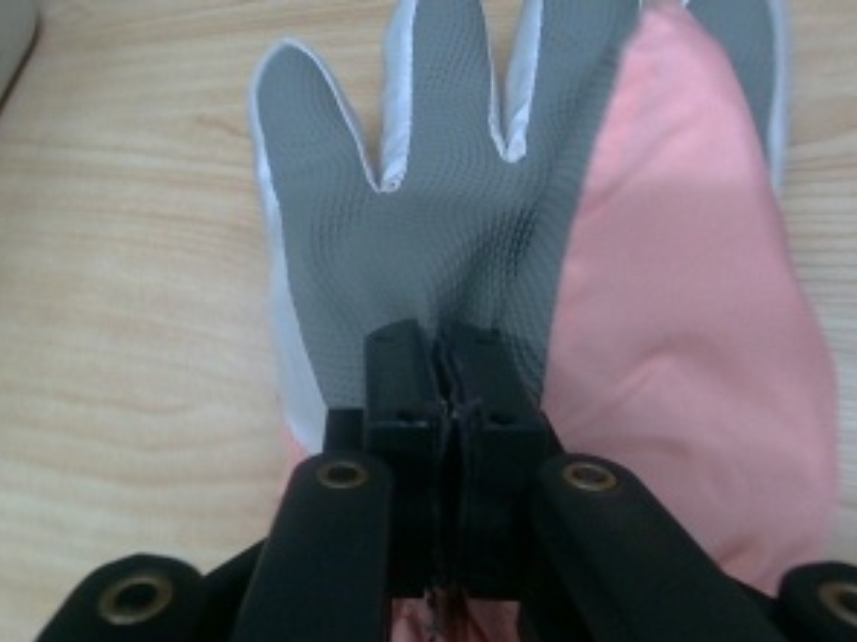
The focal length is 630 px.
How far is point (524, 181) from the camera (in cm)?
15.3
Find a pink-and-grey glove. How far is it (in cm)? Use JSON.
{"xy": [559, 216], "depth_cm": 14.5}
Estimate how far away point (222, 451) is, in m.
0.155
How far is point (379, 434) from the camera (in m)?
0.080
